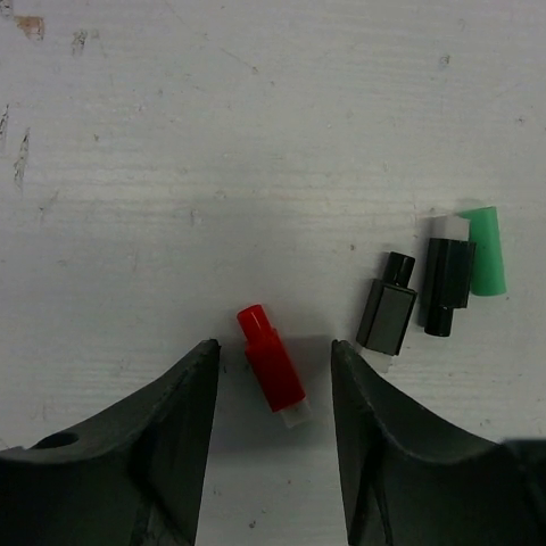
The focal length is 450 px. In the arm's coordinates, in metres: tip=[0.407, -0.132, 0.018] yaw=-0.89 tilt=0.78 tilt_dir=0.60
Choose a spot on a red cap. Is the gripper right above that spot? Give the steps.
Red cap: at (274, 372)
Spot straight below the gripper: (281, 349)
Offset right in the picture ≈ -0.002 m
Offset up in the picture ≈ -0.006 m
Picture right, in the arm's axes = (cos(yaw), sin(yaw)) = (cos(-0.89), sin(-0.89)) = (0.629, -0.777)
Picture up, in the arm's axes = (-sin(yaw), cos(yaw)) = (0.777, 0.629)
Move = offset right × picture right + offset up × picture up = -0.002 × (0.629, -0.777) + (-0.006) × (0.777, 0.629) = (-0.006, -0.002) m
Goal = tip + move = (0.407, -0.132) + (-0.006, -0.002) = (0.401, -0.134) m
Distance to move = √((-0.006)² + (-0.002)²) = 0.006 m
Lined up (within 0.02 m)? 0.006 < 0.02, so yes
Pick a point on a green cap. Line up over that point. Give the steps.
Green cap: at (487, 275)
Spot straight below the gripper: (281, 349)
Offset right in the picture ≈ 0.071 m
Offset up in the picture ≈ 0.025 m
Picture right, in the arm's axes = (cos(yaw), sin(yaw)) = (cos(-0.89), sin(-0.89)) = (0.629, -0.777)
Picture up, in the arm's axes = (-sin(yaw), cos(yaw)) = (0.777, 0.629)
Move = offset right × picture right + offset up × picture up = 0.071 × (0.629, -0.777) + 0.025 × (0.777, 0.629) = (0.064, -0.039) m
Goal = tip + move = (0.407, -0.132) + (0.064, -0.039) = (0.471, -0.171) m
Distance to move = √(0.064² + (-0.039)²) = 0.075 m
Lined up to begin with (within 0.02 m)? 0.075 ≥ 0.02, so no
